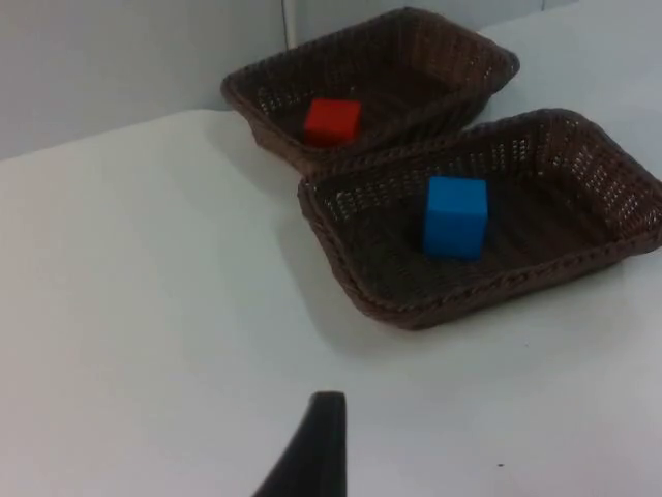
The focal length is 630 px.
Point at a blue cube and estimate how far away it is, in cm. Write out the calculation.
Location: (456, 216)
Opposite edges: (452, 258), (459, 177)
Apparent size = √((459 - 452)² + (258 - 177)²) = 81 px
Real size ≈ 7.0 cm
Depth = focal length · real size / apparent size = 630 · 7.0 / 81 = 54.4 cm
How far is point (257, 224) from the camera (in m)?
0.623
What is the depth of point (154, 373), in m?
0.503
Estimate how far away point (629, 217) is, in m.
0.563
